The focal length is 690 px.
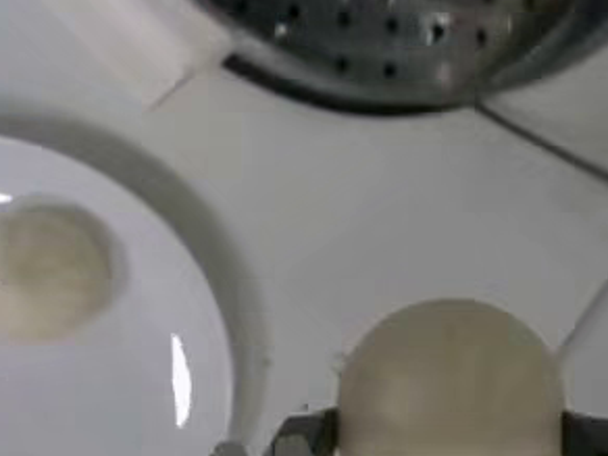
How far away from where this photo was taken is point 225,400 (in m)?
0.473

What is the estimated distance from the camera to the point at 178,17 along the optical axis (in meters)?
0.283

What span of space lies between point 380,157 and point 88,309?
223mm

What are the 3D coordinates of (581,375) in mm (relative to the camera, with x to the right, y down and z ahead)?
(231, 123, 542)

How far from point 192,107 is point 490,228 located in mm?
236

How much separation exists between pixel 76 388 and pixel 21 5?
0.241m

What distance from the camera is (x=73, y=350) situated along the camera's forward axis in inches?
18.57

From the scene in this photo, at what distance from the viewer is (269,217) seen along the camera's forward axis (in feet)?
1.631

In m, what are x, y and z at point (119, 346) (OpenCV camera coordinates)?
(-0.119, 0.079, 0.475)

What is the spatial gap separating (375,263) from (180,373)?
0.158 meters

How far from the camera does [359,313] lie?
51.3cm

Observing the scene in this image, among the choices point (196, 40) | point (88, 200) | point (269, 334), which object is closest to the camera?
point (196, 40)

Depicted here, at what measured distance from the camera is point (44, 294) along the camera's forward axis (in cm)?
45.4

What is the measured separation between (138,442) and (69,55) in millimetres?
255

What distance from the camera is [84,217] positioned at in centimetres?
45.8

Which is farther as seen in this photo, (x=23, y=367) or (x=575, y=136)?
(x=575, y=136)

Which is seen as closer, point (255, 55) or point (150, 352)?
point (255, 55)

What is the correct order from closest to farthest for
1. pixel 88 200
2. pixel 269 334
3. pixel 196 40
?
pixel 196 40 < pixel 88 200 < pixel 269 334

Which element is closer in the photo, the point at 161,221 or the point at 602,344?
the point at 161,221

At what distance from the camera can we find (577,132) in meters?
0.536

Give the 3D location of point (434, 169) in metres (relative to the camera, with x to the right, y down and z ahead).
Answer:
(0.099, -0.044, 0.517)

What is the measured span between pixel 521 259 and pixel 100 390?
0.322m

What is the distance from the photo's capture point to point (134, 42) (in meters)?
0.287
